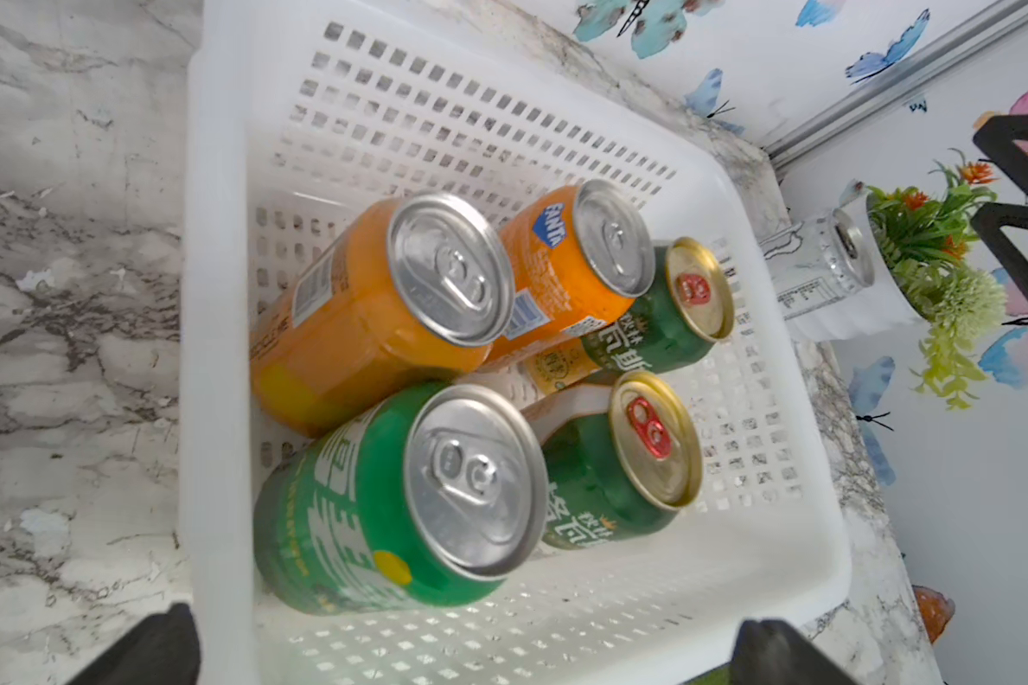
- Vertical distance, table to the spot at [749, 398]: 8.6 cm
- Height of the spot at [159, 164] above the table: 0.0 cm
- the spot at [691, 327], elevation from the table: 11.6 cm
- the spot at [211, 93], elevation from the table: 10.4 cm
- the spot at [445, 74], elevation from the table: 8.9 cm
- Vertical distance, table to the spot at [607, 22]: 2.3 cm
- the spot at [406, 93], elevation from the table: 7.3 cm
